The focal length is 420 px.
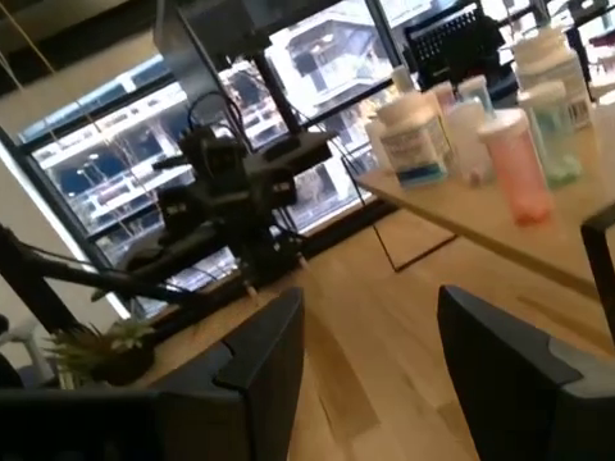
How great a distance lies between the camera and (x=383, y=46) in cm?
385.7

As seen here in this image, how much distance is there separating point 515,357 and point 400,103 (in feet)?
1.06

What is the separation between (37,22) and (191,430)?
387.8cm

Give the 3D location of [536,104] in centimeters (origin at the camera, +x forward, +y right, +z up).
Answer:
(24.2, 13.9, 7.7)

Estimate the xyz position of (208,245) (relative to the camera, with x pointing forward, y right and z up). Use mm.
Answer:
(1102, -254, -39)

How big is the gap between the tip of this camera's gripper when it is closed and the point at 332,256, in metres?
0.64

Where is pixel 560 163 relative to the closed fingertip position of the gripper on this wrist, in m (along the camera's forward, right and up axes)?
(0.152, 0.147, 0.063)

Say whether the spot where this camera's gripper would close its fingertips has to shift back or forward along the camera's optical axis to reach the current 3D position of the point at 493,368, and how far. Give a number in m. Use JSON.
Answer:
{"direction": "back", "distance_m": 0.035}

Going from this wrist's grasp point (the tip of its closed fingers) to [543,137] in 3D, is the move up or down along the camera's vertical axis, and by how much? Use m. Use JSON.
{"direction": "up", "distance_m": 0.078}

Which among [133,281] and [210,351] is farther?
[133,281]

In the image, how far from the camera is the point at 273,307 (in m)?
0.09

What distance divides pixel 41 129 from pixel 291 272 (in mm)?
3304

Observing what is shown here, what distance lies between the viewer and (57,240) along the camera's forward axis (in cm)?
316.6

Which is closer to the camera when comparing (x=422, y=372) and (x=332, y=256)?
(x=422, y=372)

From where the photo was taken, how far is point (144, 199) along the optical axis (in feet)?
11.56

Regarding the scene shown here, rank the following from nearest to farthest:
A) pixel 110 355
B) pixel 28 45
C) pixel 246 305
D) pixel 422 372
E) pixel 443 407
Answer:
pixel 443 407, pixel 422 372, pixel 110 355, pixel 246 305, pixel 28 45

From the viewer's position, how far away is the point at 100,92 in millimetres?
3328

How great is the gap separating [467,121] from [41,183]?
145.03 inches

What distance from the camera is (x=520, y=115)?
213 millimetres

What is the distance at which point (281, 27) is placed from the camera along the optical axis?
3742mm

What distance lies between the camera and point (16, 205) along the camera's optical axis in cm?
302.0

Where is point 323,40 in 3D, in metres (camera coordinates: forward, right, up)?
(3.806, 0.154, 1.745)

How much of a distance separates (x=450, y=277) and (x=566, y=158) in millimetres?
269

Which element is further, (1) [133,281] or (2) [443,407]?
(1) [133,281]

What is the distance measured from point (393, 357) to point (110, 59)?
3592 mm

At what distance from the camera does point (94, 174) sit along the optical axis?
3.40m

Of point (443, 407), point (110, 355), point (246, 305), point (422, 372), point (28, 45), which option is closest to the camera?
point (443, 407)
